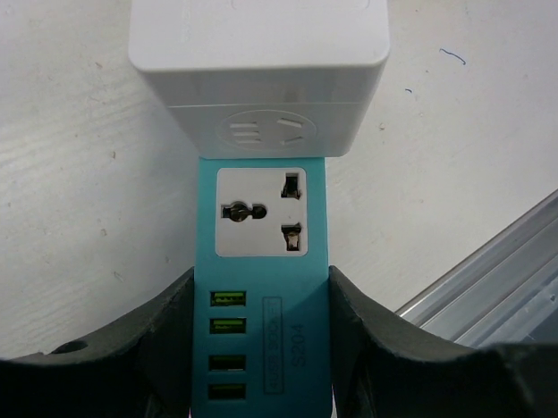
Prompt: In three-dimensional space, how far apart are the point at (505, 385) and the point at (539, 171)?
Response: around 11.8 inches

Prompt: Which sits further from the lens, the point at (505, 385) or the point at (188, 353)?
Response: the point at (188, 353)

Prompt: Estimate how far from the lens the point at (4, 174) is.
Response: around 5.8 inches

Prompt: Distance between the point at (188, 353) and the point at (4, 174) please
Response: around 4.4 inches

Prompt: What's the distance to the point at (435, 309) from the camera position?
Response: around 9.4 inches

